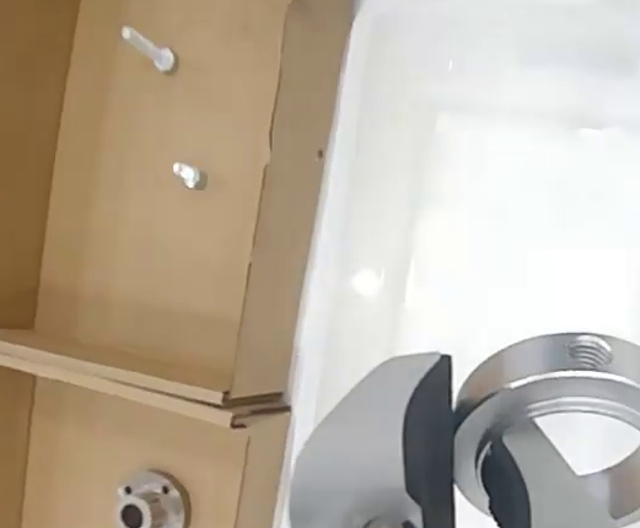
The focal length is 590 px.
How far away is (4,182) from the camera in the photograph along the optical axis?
45.9 cm

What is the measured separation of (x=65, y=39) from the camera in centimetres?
48.6

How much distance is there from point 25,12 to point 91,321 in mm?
200

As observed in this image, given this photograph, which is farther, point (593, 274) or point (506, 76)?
point (506, 76)

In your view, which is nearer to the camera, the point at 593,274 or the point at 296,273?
the point at 593,274

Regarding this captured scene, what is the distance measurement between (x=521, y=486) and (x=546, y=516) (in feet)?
0.034

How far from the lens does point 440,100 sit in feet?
1.247

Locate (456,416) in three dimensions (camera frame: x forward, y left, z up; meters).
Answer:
(0.118, -0.027, -0.031)

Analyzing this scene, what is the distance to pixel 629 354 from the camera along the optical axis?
10.9cm

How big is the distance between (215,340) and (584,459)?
0.829ft

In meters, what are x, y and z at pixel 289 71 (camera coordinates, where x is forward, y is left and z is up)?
(0.352, 0.014, 0.099)

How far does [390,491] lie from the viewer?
90 mm

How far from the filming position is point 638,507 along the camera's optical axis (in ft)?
0.381

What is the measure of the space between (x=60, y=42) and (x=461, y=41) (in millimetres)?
276

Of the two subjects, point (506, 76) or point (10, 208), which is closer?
point (506, 76)

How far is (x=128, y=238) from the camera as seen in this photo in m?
0.456

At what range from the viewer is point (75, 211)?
47.6cm

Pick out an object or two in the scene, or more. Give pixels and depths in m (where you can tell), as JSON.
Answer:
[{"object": "thick silver metal ring", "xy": [537, 364]}, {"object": "flanged silver hub", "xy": [152, 511], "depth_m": 0.397}]
